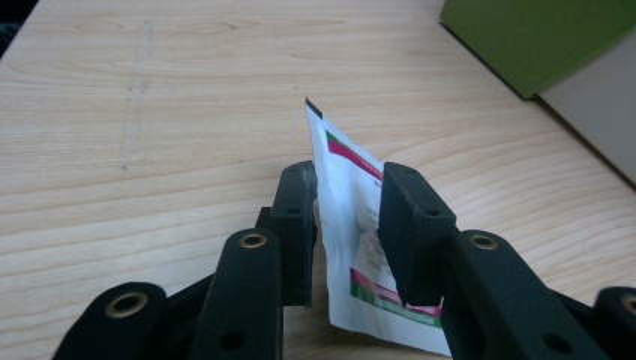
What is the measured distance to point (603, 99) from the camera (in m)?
0.18

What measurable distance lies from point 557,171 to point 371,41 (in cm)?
15.9

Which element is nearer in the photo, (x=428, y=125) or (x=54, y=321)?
(x=54, y=321)

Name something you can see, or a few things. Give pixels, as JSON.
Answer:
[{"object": "single sachet", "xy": [360, 248]}]

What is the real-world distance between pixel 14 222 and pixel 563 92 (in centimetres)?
29.1

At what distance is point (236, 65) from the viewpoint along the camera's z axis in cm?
21.8

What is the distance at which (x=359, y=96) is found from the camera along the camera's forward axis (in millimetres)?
207

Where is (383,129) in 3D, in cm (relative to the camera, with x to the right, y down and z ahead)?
(3.8, -2.9, 18.9)

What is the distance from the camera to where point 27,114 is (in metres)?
0.17

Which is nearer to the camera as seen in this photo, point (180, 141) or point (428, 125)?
point (180, 141)

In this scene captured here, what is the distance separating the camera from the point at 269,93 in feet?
0.66

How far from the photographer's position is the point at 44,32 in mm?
223

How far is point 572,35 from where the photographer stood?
182 millimetres

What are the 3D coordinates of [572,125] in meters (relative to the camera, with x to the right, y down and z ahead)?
(0.156, -0.034, 0.198)

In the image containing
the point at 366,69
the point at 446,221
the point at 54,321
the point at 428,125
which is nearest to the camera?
the point at 446,221

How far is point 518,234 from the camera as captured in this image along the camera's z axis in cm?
14.9

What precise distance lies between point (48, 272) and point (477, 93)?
251 mm

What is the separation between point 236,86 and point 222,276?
166 millimetres
